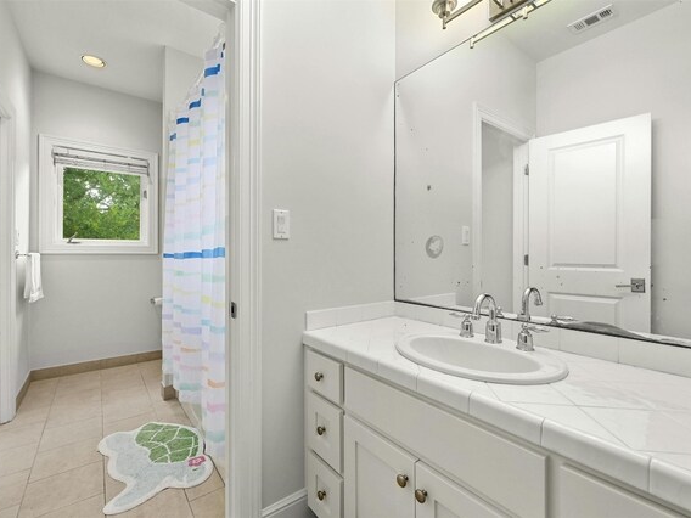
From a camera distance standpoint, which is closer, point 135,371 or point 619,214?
point 619,214

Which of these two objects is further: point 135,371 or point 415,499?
point 135,371

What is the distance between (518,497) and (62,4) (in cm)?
322

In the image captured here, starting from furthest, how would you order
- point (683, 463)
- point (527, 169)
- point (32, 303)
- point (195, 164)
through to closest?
point (32, 303)
point (195, 164)
point (527, 169)
point (683, 463)

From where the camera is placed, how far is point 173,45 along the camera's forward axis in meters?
2.50

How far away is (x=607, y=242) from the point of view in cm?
102

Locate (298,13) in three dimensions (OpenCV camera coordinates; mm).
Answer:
(-183, -969, 1344)

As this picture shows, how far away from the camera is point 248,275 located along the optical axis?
3.96 feet

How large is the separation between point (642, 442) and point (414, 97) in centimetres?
151

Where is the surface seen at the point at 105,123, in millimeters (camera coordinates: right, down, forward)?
(-2214, -1253, 3174)

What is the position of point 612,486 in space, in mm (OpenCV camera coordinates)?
(438, 374, 547)

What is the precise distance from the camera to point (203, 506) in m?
1.47

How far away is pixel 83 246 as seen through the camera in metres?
3.07

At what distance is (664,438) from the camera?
566 millimetres

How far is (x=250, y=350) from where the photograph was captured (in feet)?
3.97

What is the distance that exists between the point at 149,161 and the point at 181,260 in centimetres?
190

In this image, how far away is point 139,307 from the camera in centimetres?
334

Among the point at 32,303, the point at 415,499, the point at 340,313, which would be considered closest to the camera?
the point at 415,499

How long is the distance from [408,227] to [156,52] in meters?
2.43

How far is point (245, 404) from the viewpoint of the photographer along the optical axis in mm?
1202

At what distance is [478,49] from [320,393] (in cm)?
149

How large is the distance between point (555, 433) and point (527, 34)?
1320mm
